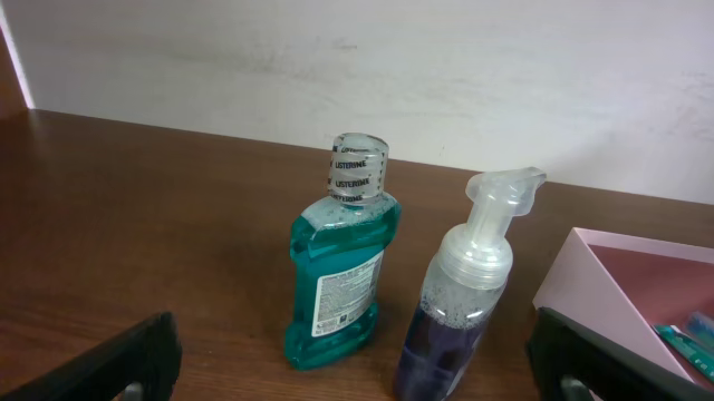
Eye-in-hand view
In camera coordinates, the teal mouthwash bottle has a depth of 20.5 centimetres.
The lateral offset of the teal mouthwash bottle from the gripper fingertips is 0.8 centimetres to the left.
